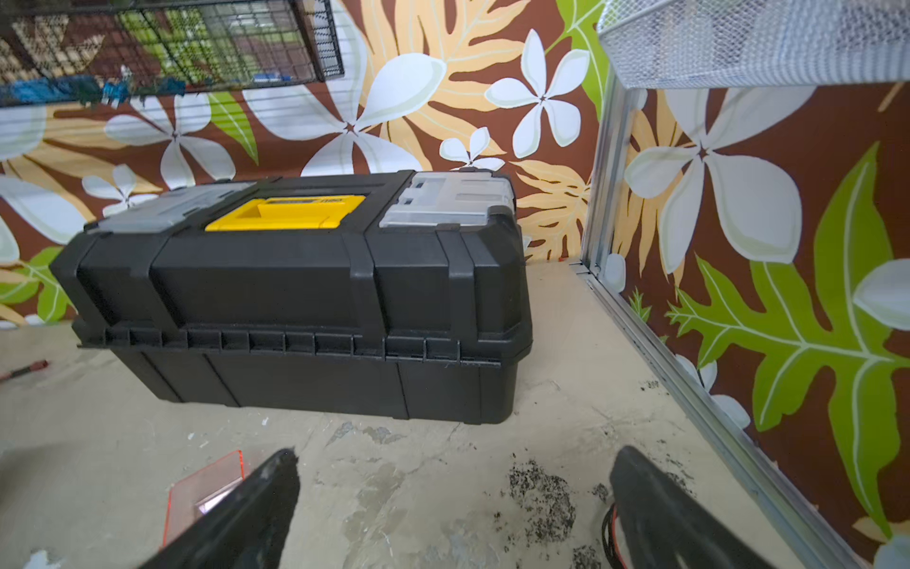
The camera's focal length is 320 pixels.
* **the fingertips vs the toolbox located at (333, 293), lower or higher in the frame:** lower
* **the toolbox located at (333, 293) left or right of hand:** left
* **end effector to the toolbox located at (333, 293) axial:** 15 cm
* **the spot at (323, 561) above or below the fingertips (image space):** below
